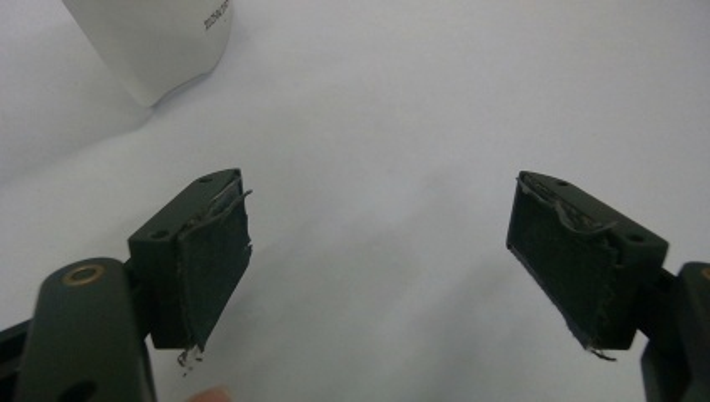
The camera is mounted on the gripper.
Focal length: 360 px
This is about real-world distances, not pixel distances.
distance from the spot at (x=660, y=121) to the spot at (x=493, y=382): 158mm.
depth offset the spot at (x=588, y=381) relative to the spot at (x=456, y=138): -39mm.
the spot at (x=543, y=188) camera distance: 89mm.
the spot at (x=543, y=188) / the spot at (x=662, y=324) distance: 36mm.
